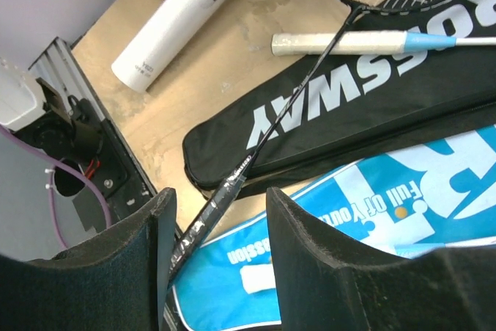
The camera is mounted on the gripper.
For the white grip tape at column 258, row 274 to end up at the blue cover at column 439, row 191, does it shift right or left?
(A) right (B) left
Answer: (A) right
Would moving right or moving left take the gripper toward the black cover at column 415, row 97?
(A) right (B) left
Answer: (A) right
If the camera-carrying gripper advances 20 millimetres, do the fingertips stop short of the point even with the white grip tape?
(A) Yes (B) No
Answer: (A) Yes
